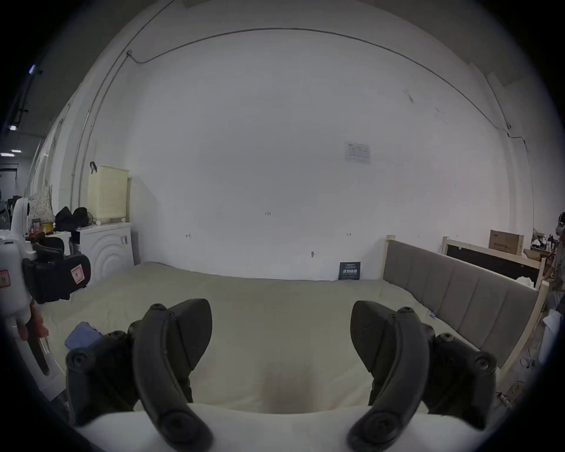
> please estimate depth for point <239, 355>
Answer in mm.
438 millimetres
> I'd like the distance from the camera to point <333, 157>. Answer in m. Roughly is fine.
1.15 metres
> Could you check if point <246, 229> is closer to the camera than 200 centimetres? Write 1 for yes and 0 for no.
1
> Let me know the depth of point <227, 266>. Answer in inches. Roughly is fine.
48 inches
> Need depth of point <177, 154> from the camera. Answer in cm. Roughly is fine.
115 centimetres
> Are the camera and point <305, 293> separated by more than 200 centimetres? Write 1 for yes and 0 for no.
0
